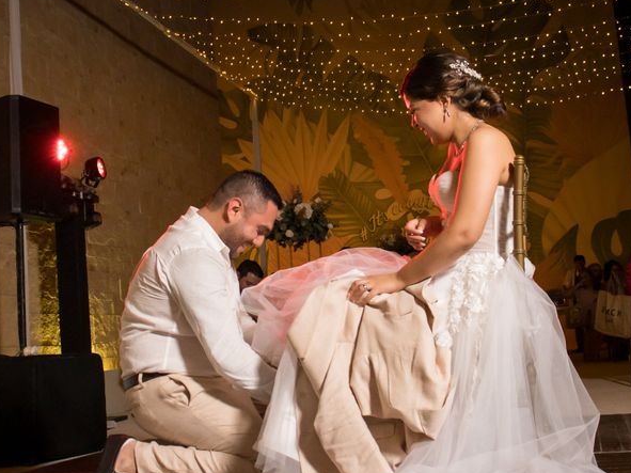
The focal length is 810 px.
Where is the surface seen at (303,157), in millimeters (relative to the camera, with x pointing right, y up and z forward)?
(-137, 919, 9375)

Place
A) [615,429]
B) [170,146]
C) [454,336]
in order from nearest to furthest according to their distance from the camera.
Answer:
[454,336] → [615,429] → [170,146]

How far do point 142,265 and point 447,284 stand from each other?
100 centimetres

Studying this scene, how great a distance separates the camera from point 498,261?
2.44 meters

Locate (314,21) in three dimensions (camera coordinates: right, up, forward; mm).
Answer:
(-12, 2501, 9377)

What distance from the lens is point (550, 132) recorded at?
29.5 feet

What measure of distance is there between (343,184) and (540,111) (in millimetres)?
2364

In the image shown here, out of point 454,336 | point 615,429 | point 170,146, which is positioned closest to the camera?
point 454,336

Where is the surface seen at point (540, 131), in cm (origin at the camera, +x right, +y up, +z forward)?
(252, 117, 903)

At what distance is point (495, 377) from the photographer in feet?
7.44

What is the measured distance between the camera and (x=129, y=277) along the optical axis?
7.00 meters

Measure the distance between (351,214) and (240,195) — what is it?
21.5 feet

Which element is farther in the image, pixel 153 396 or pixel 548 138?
pixel 548 138

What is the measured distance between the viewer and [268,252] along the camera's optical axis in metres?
9.23

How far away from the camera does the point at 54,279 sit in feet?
19.1

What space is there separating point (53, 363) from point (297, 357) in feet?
7.89

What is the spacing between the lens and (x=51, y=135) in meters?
4.64

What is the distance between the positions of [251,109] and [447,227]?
6.63 metres

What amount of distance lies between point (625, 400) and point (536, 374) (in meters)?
3.24

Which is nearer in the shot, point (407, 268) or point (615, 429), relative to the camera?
point (407, 268)

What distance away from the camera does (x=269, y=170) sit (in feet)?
31.0

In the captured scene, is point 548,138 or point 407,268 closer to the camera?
point 407,268

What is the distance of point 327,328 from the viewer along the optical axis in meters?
2.26
